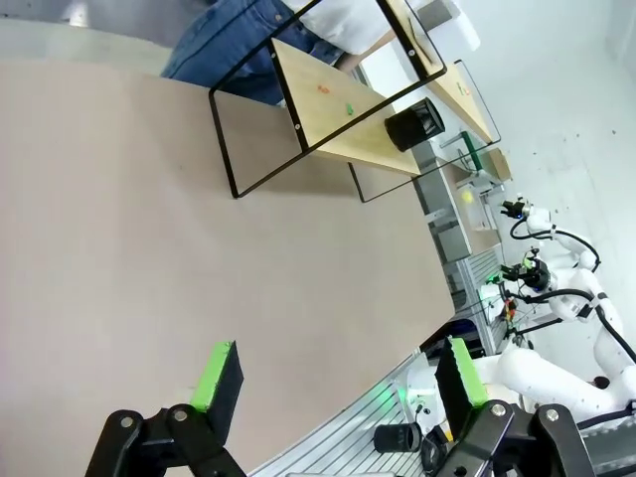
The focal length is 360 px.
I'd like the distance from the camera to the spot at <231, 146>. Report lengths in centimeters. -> The spot at <231, 146> sits about 58.3 cm away.
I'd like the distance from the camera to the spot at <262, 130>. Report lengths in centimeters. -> The spot at <262, 130> sits about 65.9 cm away.
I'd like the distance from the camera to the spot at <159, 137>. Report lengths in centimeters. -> The spot at <159, 137> sits about 47.3 cm away.
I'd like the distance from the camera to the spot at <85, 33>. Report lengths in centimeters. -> The spot at <85, 33> sits about 127.3 cm away.
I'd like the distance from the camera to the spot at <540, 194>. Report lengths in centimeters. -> The spot at <540, 194> sits about 302.2 cm away.
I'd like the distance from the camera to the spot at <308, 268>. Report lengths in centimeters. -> The spot at <308, 268> sits about 63.4 cm away.
